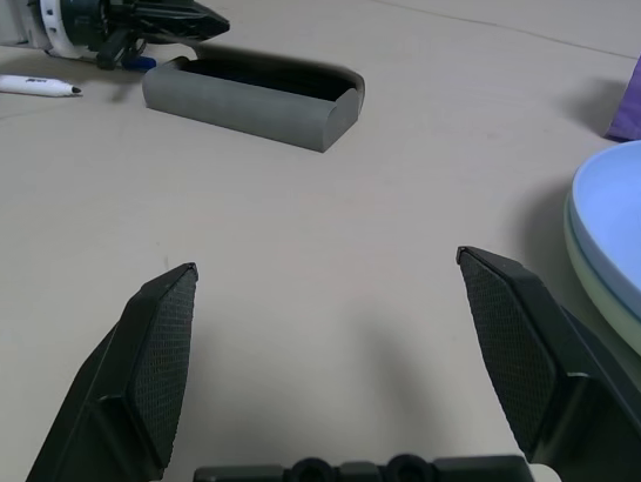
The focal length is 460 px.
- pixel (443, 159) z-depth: 30 cm
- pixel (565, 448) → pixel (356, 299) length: 13 cm
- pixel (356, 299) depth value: 21 cm
